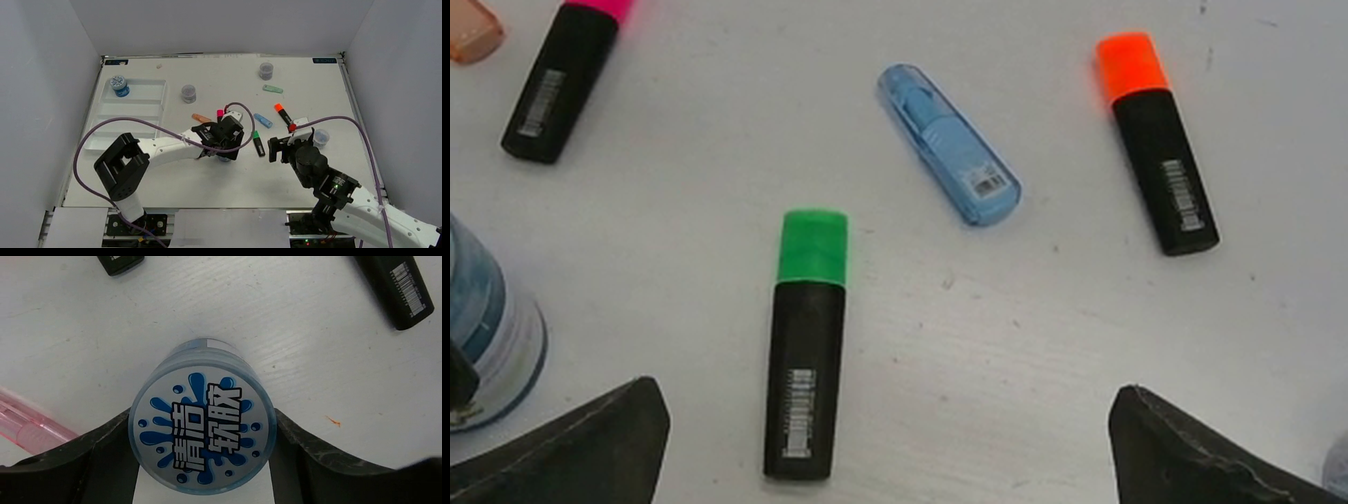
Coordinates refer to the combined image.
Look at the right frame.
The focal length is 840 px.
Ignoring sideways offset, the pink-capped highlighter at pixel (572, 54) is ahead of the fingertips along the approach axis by 9 inches.
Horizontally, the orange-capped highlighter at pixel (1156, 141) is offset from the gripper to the right.
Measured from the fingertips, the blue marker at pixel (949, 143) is 9 inches away.
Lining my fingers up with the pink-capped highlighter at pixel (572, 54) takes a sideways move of 6 inches to the left.
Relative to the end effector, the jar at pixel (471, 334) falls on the left.
